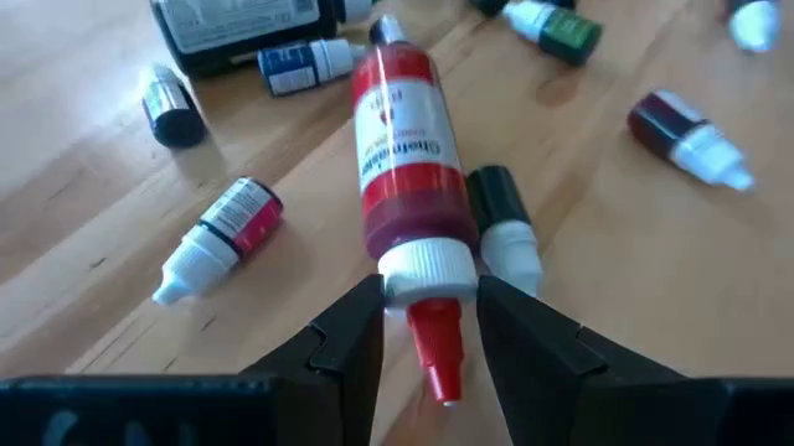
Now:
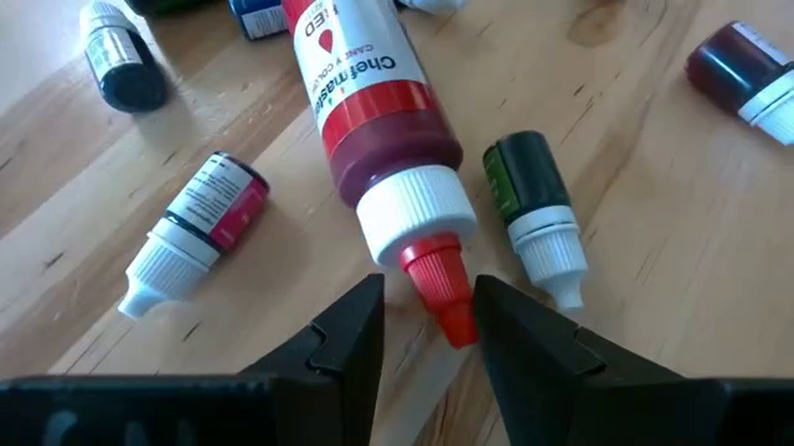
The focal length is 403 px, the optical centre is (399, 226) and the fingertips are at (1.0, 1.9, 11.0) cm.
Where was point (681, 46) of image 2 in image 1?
[626, 106]
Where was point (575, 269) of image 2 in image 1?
[531, 272]
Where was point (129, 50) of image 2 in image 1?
[178, 99]
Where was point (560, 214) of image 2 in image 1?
[521, 230]
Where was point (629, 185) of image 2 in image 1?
[583, 214]
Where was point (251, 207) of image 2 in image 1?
[267, 222]
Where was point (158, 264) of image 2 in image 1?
[189, 261]
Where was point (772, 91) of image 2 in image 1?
[692, 141]
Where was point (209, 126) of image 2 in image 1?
[235, 161]
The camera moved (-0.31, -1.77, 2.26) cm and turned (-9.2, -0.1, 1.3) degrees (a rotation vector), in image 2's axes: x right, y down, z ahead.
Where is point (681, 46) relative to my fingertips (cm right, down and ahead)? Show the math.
In image 1: (626, 106)
Lens distortion: small
Without the rotation = (626, 106) rotated by (9.2, 0.1, -1.3) degrees = (638, 26)
Disparity in x = 638 - 681 = -43 px
Pixels from centre = 638 - 399 = 239 px
Depth = (focal length · move right - pixels from centre · move ahead) / disparity = (403 · (-0.31) - 239 · 2.26) / (-43) = (-124.93 - 540.14) / (-43) = -665.07 / (-43) = 15.5 cm
Right of the camera ≈ 11.0 cm
Down from the camera ≈ -7.0 cm
From the fingertips = (right, down, depth) - fingertips = (11.0, -7.0, 15.5) - (1.0, 1.9, 11.0) = (10.0, -8.9, 4.5) cm
If I closed now, would that point be between the fingertips? no
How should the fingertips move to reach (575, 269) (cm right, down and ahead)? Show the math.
In image 1: (531, 272)
Lens distortion: small
Without the rotation = (531, 272) rotated by (9.2, 0.1, -1.3) degrees = (531, 204)
Disparity in y = 204 - 269 = -65 px
Pixels from centre = 204 - 226 = -22 px
Depth = (focal length · move down - pixels from centre · move ahead) / disparity = (403 · (-1.77) - (-22) · 2.26) / (-65) = (-713.31 - (-49.72)) / (-65) = -663.59 / (-65) = 10.2 cm
Right of the camera = (x - centre x) · depth / focal length = (575 - 399) · 10.2 / 403 = 4.5 cm
Down from the camera = (y - centre y) · depth / focal length = (269 - 226) · 10.2 / 403 = 1.1 cm
From the fingertips = (right, down, depth) - fingertips = (4.5, 1.1, 10.2) - (1.0, 1.9, 11.0) = (3.5, -0.8, -0.8) cm
If I closed now, would that point be between the fingertips? maybe
